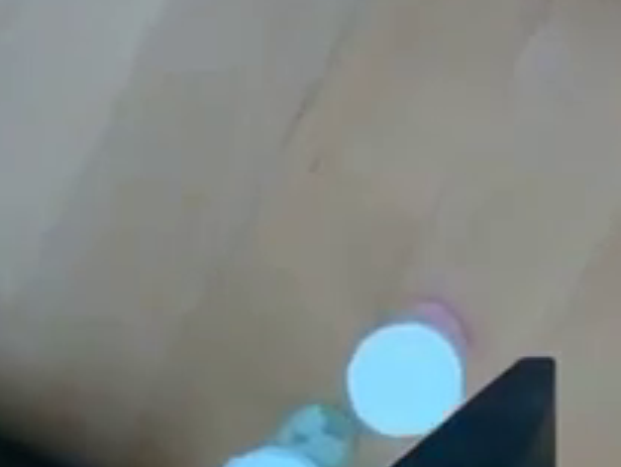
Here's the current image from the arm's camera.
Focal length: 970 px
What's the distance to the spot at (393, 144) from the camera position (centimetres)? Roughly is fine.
28cm
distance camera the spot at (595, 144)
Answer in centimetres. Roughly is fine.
27cm
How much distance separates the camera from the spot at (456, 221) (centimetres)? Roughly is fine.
28cm
